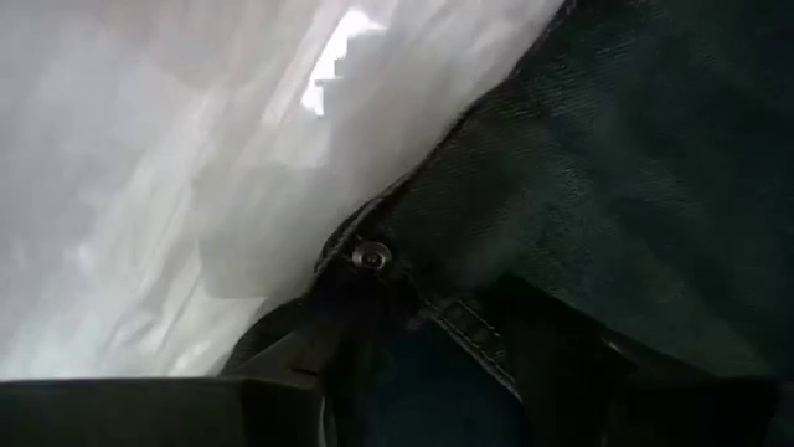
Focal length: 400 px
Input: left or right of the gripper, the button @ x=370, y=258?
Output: Left.
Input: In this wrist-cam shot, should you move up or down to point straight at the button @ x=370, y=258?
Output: Up.
